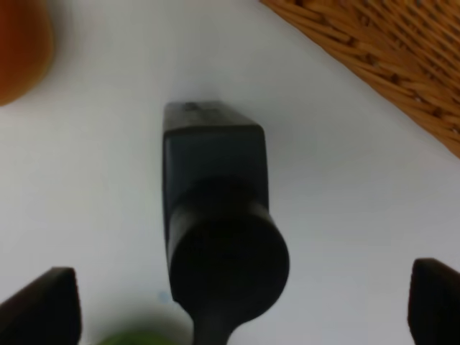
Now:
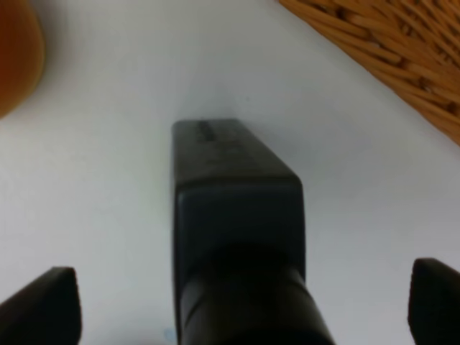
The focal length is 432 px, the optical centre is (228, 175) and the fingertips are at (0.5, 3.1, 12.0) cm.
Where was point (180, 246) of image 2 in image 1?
[167, 180]
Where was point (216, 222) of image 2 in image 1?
[196, 161]
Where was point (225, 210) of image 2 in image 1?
[203, 152]
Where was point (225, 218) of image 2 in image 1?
[203, 158]
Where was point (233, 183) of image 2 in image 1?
[209, 131]
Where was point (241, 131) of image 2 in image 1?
[223, 107]
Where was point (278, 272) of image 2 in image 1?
[245, 200]
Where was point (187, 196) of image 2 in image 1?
[173, 141]
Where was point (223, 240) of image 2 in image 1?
[202, 175]
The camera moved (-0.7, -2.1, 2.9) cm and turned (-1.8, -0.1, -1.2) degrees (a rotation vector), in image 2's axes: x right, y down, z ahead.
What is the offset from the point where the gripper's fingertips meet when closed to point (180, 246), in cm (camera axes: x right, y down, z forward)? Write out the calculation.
In image 1: (167, 180)
Lens distortion: small
Corrected for the turn = (167, 180) rotated by (1.8, 0.1, 1.2) degrees = (168, 165)
Shift in y = 165 - 246 = -81 px
Pixels from centre = 165 - 175 = -10 px
Depth = (focal length · move down - pixels from centre · move ahead) / shift = (432 · (-2.1) - (-10) · 2.9) / (-81) = (-907.2 - (-29)) / (-81) = -878.2 / (-81) = 10.8 cm
Right of the camera = (x - centre x) · depth / focal length = (180 - 228) · 10.8 / 432 = -1.2 cm
Down from the camera = (y - centre y) · depth / focal length = (246 - 175) · 10.8 / 432 = 1.8 cm
From the fingertips = (right, down, depth) - fingertips = (-1.2, 1.8, 10.8) - (0.5, 3.1, 12.0) = (-1.7, -1.3, -1.2) cm
Would the fingertips close on that exact spot? maybe
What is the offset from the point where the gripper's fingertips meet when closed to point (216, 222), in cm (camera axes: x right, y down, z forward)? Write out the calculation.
In image 1: (196, 161)
Lens distortion: small
Corrected for the turn = (196, 161) rotated by (1.8, 0.1, 1.2) degrees = (197, 147)
Shift in y = 147 - 222 = -75 px
Pixels from centre = 147 - 175 = -28 px
Depth = (focal length · move down - pixels from centre · move ahead) / shift = (432 · (-2.1) - (-28) · 2.9) / (-75) = (-907.2 - (-81.2)) / (-75) = -826 / (-75) = 11.0 cm
Right of the camera = (x - centre x) · depth / focal length = (216 - 228) · 11.0 / 432 = -0.3 cm
Down from the camera = (y - centre y) · depth / focal length = (222 - 175) · 11.0 / 432 = 1.2 cm
From the fingertips = (right, down, depth) - fingertips = (-0.3, 1.2, 11.0) - (0.5, 3.1, 12.0) = (-0.8, -1.9, -1.0) cm
Would the fingertips close on that exact spot? no
